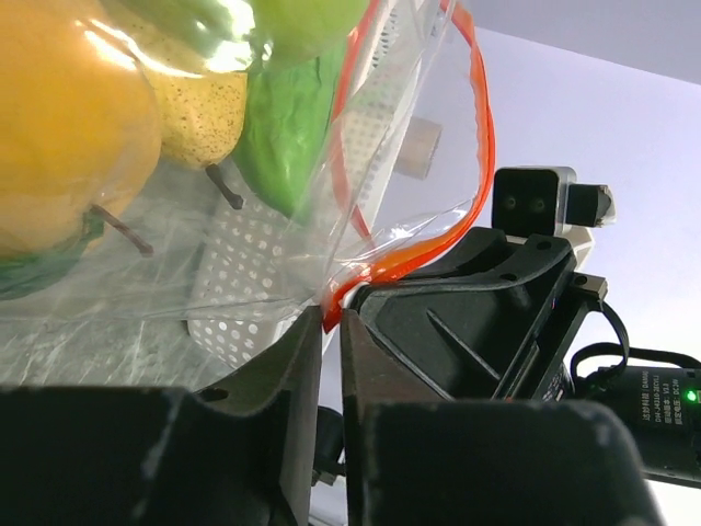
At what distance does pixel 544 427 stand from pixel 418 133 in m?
0.612

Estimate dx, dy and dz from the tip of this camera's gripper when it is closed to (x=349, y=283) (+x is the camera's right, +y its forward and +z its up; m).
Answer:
(0.006, 0.006, 0.011)

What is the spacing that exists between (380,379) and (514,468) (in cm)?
5.6

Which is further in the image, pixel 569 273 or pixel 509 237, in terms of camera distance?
pixel 509 237

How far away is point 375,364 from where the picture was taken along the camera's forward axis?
0.093 m

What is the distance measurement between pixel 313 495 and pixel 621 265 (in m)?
0.713

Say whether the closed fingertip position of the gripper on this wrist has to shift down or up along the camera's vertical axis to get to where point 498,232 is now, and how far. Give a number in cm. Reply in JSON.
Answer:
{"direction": "up", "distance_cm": 3.6}

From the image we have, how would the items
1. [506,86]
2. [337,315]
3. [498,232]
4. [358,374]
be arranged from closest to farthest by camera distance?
[358,374]
[337,315]
[498,232]
[506,86]

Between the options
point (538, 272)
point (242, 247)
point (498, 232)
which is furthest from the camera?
point (242, 247)

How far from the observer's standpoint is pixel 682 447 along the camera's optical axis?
0.207 m

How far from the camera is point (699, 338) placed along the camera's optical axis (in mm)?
729

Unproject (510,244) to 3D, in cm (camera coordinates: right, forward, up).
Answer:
(8.8, 23.2, 1.1)

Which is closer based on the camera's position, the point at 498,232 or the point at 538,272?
the point at 538,272

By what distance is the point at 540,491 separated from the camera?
0.095ft

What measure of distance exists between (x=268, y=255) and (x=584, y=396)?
0.211 metres

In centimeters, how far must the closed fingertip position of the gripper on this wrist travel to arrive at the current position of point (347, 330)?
3.1

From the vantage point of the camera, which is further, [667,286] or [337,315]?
[667,286]

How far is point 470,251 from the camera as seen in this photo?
0.221 meters

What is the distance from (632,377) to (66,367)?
1.023 ft

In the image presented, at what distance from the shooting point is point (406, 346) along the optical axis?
0.536ft

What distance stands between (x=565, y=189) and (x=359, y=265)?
148mm

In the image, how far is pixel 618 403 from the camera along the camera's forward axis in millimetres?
225

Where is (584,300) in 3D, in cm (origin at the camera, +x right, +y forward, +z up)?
(11.4, 20.7, -1.7)

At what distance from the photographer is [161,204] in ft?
0.864

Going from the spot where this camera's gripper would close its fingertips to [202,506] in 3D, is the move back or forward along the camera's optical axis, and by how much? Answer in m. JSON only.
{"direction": "back", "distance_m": 0.105}

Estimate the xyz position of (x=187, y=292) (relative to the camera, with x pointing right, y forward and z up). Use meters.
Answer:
(-0.122, 0.325, -0.020)

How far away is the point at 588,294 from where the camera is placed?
0.204 meters
